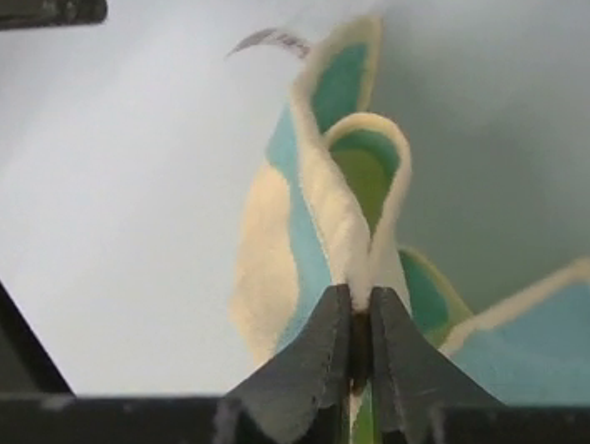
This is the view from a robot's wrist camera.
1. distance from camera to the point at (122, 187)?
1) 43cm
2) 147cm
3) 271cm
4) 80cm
1
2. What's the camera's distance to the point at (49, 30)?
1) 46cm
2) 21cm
1
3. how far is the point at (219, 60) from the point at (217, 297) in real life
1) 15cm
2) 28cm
1
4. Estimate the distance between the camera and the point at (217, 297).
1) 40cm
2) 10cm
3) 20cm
1
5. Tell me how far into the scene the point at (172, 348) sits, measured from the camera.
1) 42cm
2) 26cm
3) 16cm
1
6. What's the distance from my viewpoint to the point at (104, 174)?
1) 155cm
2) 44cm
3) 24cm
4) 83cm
2
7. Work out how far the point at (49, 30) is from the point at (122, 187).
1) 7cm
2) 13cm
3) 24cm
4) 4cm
2
